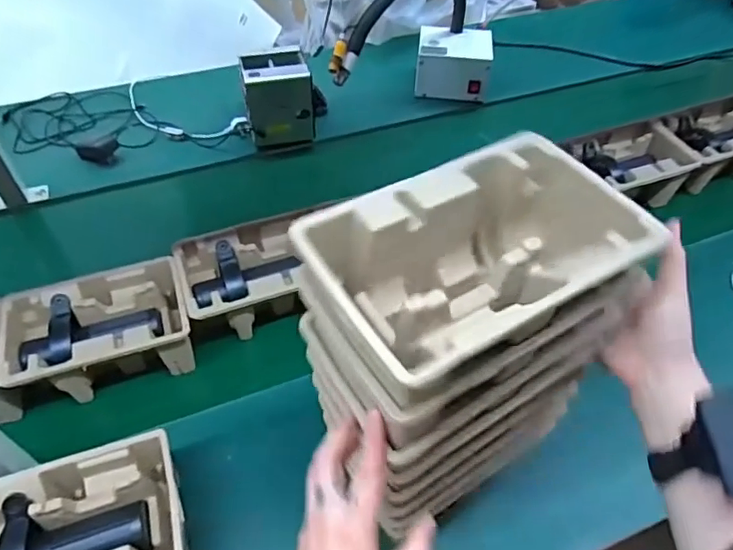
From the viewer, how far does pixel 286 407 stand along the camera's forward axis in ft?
2.686

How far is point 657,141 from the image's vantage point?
100.9cm

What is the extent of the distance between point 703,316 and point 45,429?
3.487 feet

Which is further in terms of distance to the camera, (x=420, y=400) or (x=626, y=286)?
(x=626, y=286)

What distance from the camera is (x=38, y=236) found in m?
1.049

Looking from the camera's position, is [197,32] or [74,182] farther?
[197,32]

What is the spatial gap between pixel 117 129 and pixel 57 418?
2.057ft

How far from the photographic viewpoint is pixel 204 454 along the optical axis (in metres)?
0.772

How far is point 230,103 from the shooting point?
44.52 inches

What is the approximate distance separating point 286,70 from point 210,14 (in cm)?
97.2

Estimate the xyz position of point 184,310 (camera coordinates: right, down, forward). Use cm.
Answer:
(-23.9, 4.6, 71.3)

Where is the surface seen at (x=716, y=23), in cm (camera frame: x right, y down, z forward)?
(104.0, -74.6, 161.3)

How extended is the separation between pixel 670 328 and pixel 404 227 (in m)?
0.232

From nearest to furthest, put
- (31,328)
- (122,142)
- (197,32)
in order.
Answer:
1. (31,328)
2. (122,142)
3. (197,32)

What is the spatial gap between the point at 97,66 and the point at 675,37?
1742 millimetres

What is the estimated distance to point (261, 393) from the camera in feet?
2.672

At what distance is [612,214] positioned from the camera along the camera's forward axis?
400 mm

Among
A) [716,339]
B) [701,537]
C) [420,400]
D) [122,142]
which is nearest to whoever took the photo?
[420,400]

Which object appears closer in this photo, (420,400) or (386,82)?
(420,400)

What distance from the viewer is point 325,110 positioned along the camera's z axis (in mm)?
1189

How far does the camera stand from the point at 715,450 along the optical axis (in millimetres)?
360

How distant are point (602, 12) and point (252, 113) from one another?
135.2 cm

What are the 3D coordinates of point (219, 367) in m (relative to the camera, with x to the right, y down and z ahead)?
(-0.220, 0.139, 0.814)
